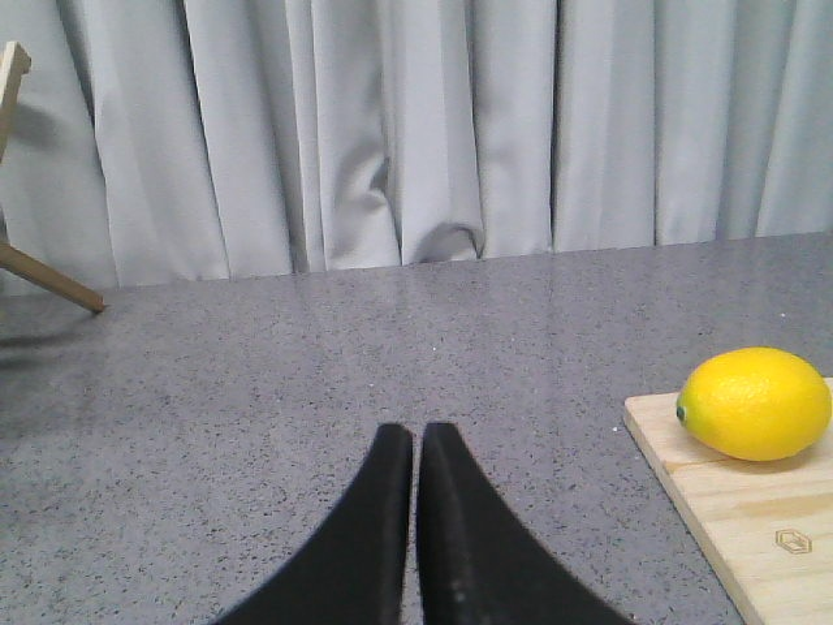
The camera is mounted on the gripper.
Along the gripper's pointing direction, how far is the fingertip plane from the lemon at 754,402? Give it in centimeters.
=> Approximately 21.2 cm.
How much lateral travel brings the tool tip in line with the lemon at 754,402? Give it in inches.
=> For the lemon at 754,402: 7.4 in to the right.
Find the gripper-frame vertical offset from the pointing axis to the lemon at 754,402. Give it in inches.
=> The TCP, moving up or down in the gripper frame to center on the lemon at 754,402, needs to go 4.5 in down.
